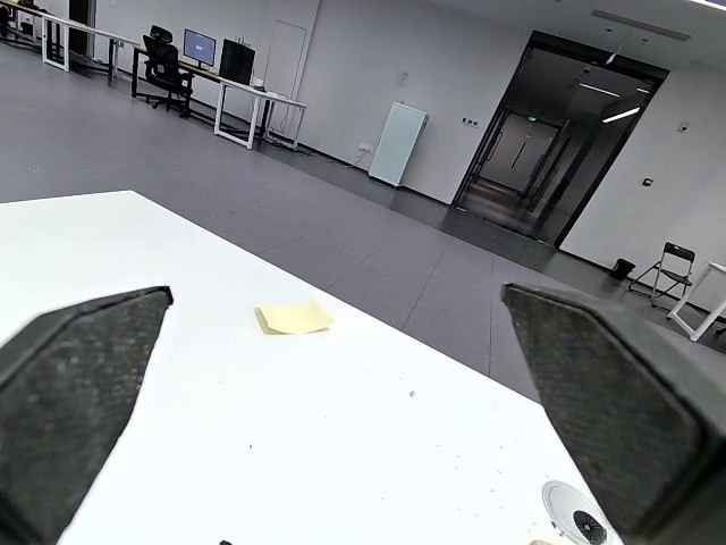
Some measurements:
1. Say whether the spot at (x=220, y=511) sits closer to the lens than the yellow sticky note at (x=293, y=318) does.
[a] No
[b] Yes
[b]
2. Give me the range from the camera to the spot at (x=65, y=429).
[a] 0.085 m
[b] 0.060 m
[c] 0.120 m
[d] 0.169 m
[b]
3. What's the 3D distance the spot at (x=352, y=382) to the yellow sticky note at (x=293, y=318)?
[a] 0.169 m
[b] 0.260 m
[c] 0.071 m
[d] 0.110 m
[d]
